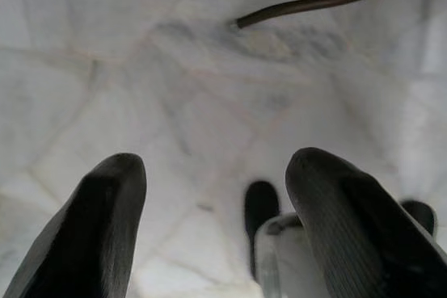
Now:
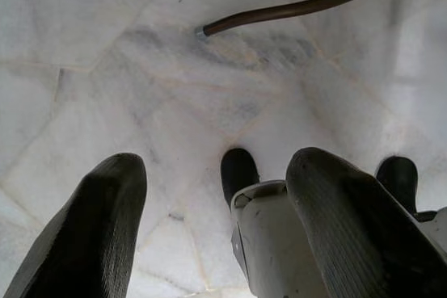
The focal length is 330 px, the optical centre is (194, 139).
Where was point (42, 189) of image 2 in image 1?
[72, 177]
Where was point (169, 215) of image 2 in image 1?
[198, 205]
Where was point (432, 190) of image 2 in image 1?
out of view
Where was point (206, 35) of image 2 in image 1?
[239, 27]
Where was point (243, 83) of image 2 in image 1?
[274, 76]
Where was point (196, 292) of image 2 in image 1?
[224, 284]
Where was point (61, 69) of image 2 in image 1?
[94, 60]
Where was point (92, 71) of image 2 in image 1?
[125, 62]
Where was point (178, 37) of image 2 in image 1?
[210, 30]
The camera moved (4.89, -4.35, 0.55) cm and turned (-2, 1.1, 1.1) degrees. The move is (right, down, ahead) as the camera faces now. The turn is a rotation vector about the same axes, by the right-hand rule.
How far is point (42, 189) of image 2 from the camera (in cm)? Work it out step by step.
In image 1: (72, 177)
Lens distortion: small
Without the rotation = (72, 177) rotated by (2, -1.1, -1.1) degrees = (66, 168)
Disparity in x = 66 - 42 = 24 px
Pixels from centre = 66 - 194 = -128 px
Depth = (focal length × move right - pixels from centre × move ahead) / disparity = (330 × 4.89 - (-128) × 0.55) / 24 = (1613.7 - (-70.4)) / 24 = 1684.1 / 24 = 70.2 cm
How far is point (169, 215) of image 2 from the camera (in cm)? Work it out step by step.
In image 1: (198, 205)
Lens distortion: small
Without the rotation = (198, 205) rotated by (2, -1.1, -1.1) degrees = (193, 193)
Disparity in x = 193 - 169 = 24 px
Pixels from centre = 193 - 194 = -1 px
Depth = (focal length × move right - pixels from centre × move ahead) / disparity = (330 × 4.89 - (-1) × 0.55) / 24 = (1613.7 - (-0.55)) / 24 = 1614.25 / 24 = 67.3 cm
